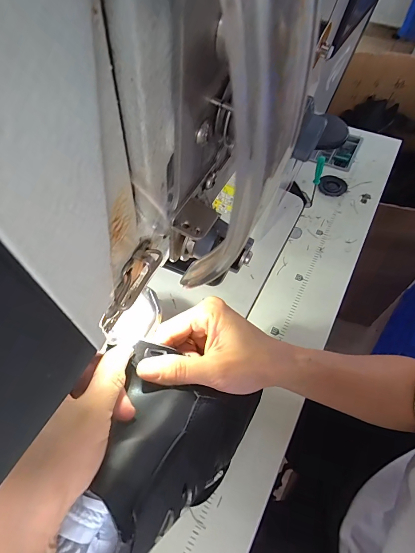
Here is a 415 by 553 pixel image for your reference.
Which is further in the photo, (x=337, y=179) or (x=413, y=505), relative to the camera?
(x=337, y=179)

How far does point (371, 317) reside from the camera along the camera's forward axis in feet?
3.865

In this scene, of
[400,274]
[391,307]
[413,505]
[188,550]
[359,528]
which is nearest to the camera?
[413,505]

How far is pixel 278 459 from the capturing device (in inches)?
14.53

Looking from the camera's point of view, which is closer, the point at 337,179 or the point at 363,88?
the point at 337,179

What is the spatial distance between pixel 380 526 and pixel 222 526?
0.240m

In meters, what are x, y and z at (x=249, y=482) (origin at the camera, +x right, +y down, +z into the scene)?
(0.048, 0.233, 0.359)

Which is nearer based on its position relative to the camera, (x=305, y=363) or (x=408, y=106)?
(x=305, y=363)

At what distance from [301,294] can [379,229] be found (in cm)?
42.7

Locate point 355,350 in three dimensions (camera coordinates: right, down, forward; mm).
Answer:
(532, 266, 1137)

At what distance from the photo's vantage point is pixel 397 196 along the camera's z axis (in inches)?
48.09

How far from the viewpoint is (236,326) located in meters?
0.260

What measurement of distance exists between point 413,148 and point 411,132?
58 mm

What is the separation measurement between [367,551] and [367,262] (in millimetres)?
650

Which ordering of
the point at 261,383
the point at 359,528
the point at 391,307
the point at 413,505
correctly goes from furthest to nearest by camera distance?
the point at 391,307, the point at 359,528, the point at 413,505, the point at 261,383

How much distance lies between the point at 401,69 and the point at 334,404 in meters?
1.254

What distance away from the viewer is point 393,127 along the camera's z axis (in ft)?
3.848

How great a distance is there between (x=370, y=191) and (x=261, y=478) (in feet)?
1.644

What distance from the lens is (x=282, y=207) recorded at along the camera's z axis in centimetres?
56.2

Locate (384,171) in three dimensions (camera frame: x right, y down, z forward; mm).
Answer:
(336, -199, 602)

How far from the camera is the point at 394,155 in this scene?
2.067ft

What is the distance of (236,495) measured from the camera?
354 millimetres

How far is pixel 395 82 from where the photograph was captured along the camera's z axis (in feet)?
3.692
